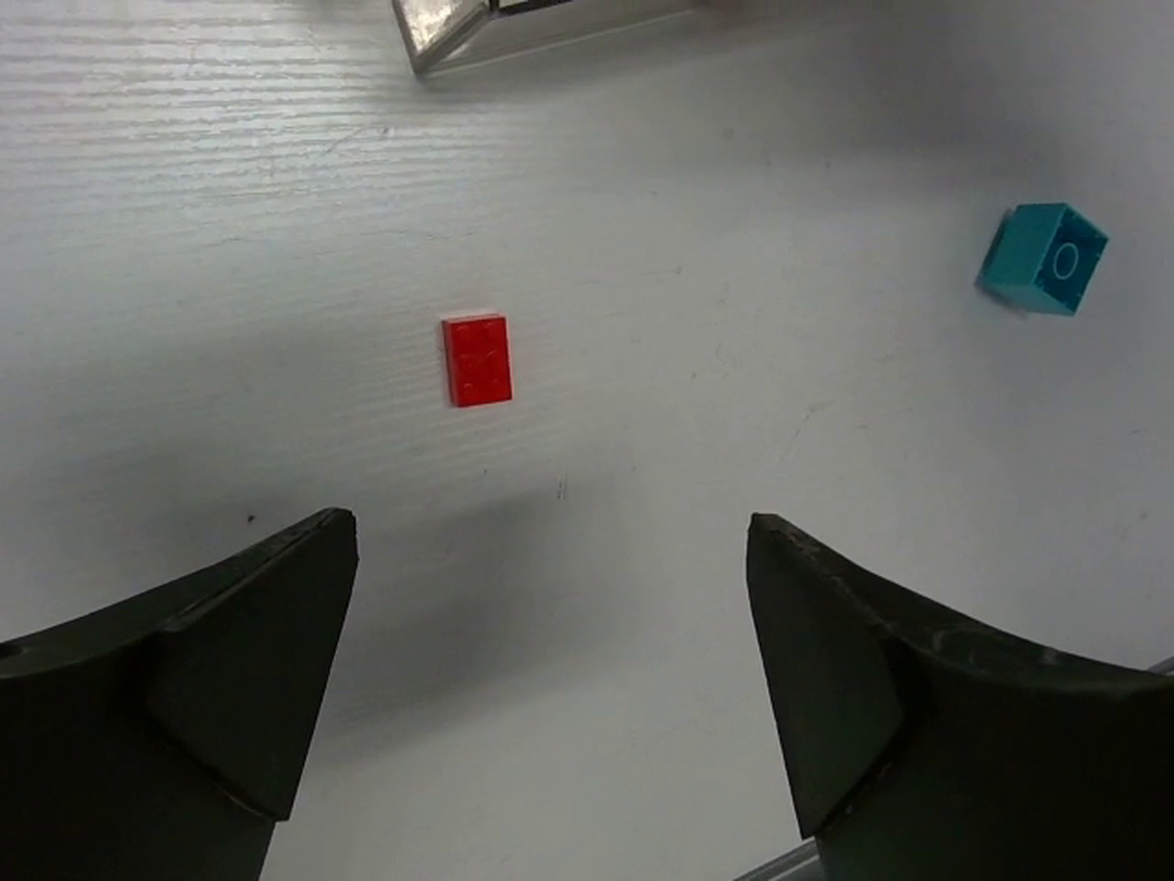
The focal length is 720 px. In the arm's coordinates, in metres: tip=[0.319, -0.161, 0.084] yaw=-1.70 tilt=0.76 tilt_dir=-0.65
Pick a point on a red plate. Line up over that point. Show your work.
Red plate: pixel (477, 358)
Spot straight below the gripper: (454, 452)
Error right in the picture ≈ 0.005 m
Error up in the picture ≈ 0.028 m
Picture right, in the arm's axes = (cos(yaw), sin(yaw)) = (cos(-1.70), sin(-1.70)) = (-0.129, -0.992)
Picture up, in the arm's axes = (-sin(yaw), cos(yaw)) = (0.992, -0.129)
Move = error right * picture right + error up * picture up = 0.005 * (-0.129, -0.992) + 0.028 * (0.992, -0.129) = (0.027, -0.009) m
New position = tip + move = (0.319, -0.161) + (0.027, -0.009) = (0.346, -0.170) m
Distance to move = sqrt(0.027^2 + (-0.009)^2) = 0.028 m
Lined up before the move (within 0.02 m)? 0.028 >= 0.02, so no
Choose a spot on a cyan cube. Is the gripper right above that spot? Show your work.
Cyan cube: pixel (1042, 257)
Spot straight below the gripper: (454, 452)
Error right in the picture ≈ 0.211 m
Error up in the picture ≈ 0.057 m
Picture right, in the arm's axes = (cos(yaw), sin(yaw)) = (cos(-1.70), sin(-1.70)) = (-0.129, -0.992)
Picture up, in the arm's axes = (-sin(yaw), cos(yaw)) = (0.992, -0.129)
Move = error right * picture right + error up * picture up = 0.211 * (-0.129, -0.992) + 0.057 * (0.992, -0.129) = (0.029, -0.217) m
New position = tip + move = (0.319, -0.161) + (0.029, -0.217) = (0.348, -0.378) m
Distance to move = sqrt(0.029^2 + (-0.217)^2) = 0.219 m
Lined up (within 0.02 m)? 0.219 >= 0.02, so no
